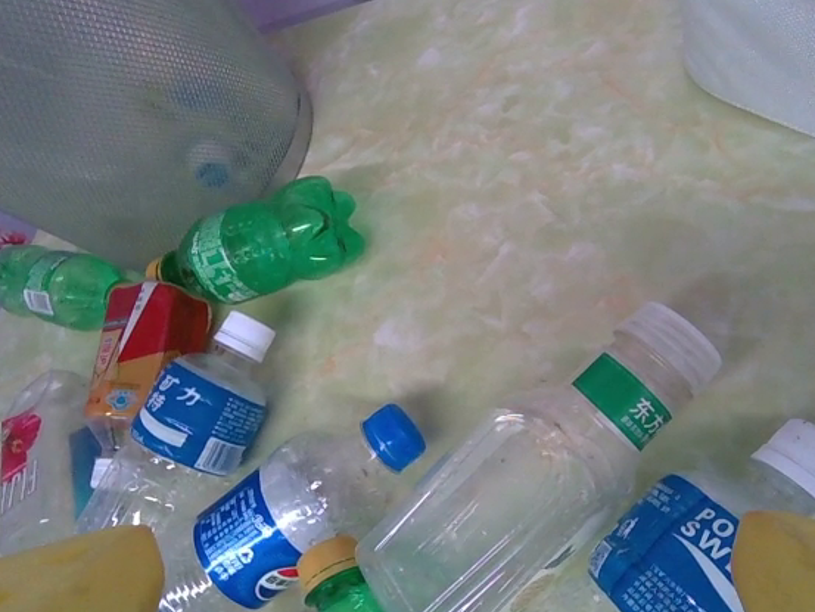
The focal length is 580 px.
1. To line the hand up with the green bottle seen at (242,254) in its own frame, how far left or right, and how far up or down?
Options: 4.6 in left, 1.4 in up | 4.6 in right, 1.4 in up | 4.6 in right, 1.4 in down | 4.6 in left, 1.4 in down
4.6 in left, 1.4 in down
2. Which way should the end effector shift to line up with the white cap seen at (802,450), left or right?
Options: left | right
right
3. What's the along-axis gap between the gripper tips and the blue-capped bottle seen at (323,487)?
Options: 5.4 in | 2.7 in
5.4 in
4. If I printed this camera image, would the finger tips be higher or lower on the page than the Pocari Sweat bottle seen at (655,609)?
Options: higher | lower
higher
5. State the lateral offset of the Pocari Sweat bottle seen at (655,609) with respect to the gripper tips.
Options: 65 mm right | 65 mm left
65 mm right
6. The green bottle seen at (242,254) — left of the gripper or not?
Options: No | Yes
Yes
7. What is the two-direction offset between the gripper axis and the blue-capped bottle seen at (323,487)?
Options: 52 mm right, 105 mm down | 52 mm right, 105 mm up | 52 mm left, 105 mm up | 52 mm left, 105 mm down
52 mm left, 105 mm down
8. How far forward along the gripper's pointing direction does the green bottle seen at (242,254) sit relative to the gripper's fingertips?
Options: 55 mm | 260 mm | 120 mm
260 mm
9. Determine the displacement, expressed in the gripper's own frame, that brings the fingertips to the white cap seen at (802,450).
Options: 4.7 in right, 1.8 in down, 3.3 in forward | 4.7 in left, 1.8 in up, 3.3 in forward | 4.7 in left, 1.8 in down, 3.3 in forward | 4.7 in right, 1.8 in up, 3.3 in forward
4.7 in right, 1.8 in down, 3.3 in forward
